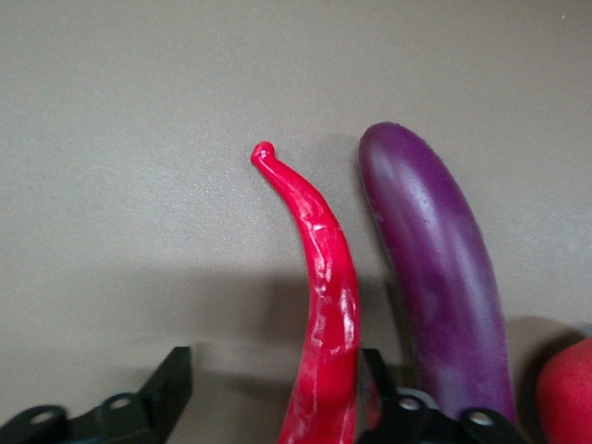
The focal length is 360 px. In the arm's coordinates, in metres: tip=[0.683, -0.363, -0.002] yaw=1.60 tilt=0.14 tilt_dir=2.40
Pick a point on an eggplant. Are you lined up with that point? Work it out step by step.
Eggplant: pixel (430, 235)
Spot straight below the gripper: (275, 356)
Offset right in the image ~ 0.062 m
Offset up in the image ~ 0.056 m
Image right, in the arm's axes = (cos(yaw), sin(yaw)) = (cos(1.60), sin(1.60)) = (-0.029, 1.000)
Image up, in the arm's axes = (-sin(yaw), cos(yaw)) = (-1.000, -0.029)
Move = offset right * image right + offset up * image up = 0.062 * (-0.029, 1.000) + 0.056 * (-1.000, -0.029) = (-0.058, 0.060) m
New position = tip + move = (0.683, -0.363) + (-0.058, 0.060) = (0.625, -0.303) m
Distance to move = sqrt((-0.058)**2 + 0.060**2) = 0.083 m
Lined up (within 0.02 m)? 0.083 >= 0.02, so no
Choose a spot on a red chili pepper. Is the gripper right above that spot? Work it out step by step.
Red chili pepper: pixel (321, 407)
Spot straight below the gripper: (275, 356)
Offset right in the image ~ 0.018 m
Offset up in the image ~ -0.014 m
Image right, in the arm's axes = (cos(yaw), sin(yaw)) = (cos(1.60), sin(1.60)) = (-0.029, 1.000)
Image up, in the arm's axes = (-sin(yaw), cos(yaw)) = (-1.000, -0.029)
Move = offset right * image right + offset up * image up = 0.018 * (-0.029, 1.000) + (-0.014) * (-1.000, -0.029) = (0.013, 0.018) m
New position = tip + move = (0.683, -0.363) + (0.013, 0.018) = (0.696, -0.345) m
Distance to move = sqrt(0.013**2 + 0.018**2) = 0.022 m
Lined up (within 0.02 m)? 0.022 >= 0.02, so no
